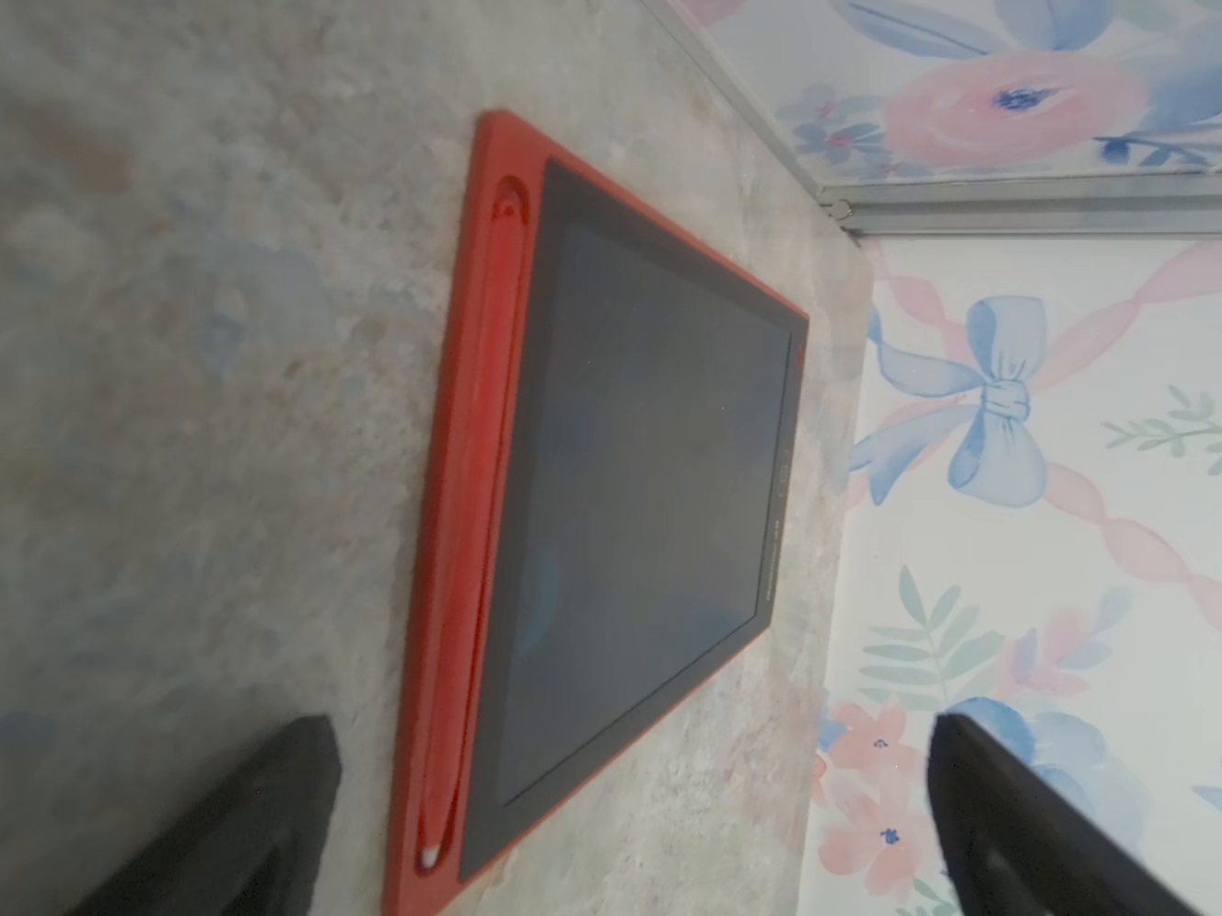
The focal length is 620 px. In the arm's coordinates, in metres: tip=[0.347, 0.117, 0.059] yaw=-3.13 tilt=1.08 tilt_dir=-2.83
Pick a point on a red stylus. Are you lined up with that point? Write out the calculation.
Red stylus: at (472, 481)
Where the gripper would land if it went straight down: (445, 659)
Error right in the image ~ 0.009 m
Error up in the image ~ 0.030 m
Image right, in the arm's axes = (cos(yaw), sin(yaw)) = (cos(-3.13), sin(-3.13)) = (-1.000, -0.012)
Image up, in the arm's axes = (-sin(yaw), cos(yaw)) = (0.012, -1.000)
Move = error right * image right + error up * image up = 0.009 * (-1.000, -0.012) + 0.030 * (0.012, -1.000) = (-0.009, -0.030) m
Target = tip + move = (0.347, 0.117) + (-0.009, -0.030) = (0.338, 0.087) m
Distance to move = sqrt((-0.009)**2 + (-0.030)**2) = 0.031 m
Lined up (within 0.02 m)? 0.031 >= 0.02, so no
